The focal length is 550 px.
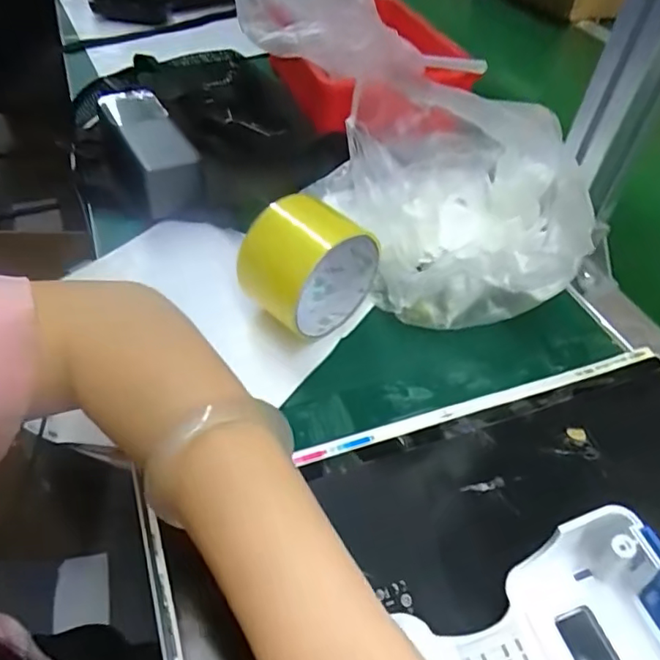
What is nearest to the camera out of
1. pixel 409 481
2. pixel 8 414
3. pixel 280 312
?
pixel 8 414

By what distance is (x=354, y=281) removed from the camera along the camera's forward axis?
406 mm

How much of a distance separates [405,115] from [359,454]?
0.270 m

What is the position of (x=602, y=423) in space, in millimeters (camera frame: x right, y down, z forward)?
(170, 58, 345)

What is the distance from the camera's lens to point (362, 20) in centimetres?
55.2

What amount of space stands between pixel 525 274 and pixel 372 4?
1.305ft

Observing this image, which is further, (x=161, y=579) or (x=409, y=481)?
(x=409, y=481)

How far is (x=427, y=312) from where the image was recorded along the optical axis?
1.299 ft

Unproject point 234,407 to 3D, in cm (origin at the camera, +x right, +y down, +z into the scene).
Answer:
(-3.9, 3.1, 22.5)

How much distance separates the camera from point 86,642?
1.617 ft

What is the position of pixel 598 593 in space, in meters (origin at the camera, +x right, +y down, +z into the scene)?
(0.126, 0.124, 0.260)

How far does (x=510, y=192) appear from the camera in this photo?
1.375 feet

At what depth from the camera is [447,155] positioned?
438mm

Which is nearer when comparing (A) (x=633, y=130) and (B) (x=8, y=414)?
(B) (x=8, y=414)

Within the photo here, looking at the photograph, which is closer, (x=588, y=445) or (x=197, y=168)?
(x=588, y=445)

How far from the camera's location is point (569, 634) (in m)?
0.252

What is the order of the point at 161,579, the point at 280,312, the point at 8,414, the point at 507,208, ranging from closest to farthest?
the point at 8,414 → the point at 161,579 → the point at 280,312 → the point at 507,208

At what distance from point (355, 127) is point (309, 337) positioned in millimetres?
159

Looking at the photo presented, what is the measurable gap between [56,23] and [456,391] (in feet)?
2.888

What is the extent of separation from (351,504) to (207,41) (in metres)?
0.738

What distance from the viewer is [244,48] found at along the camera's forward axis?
0.688 metres

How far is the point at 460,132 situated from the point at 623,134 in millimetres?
122

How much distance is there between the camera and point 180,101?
0.581 metres
